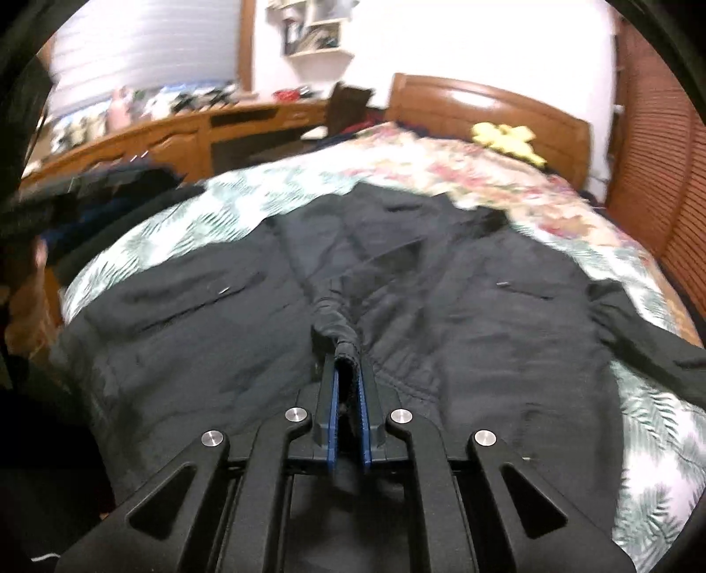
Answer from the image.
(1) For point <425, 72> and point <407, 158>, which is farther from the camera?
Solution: point <425, 72>
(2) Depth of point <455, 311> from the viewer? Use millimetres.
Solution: 267
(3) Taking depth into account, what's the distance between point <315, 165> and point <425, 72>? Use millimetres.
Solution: 1471
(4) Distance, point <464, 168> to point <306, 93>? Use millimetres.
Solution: 1600
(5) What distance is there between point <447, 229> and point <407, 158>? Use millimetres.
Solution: 768
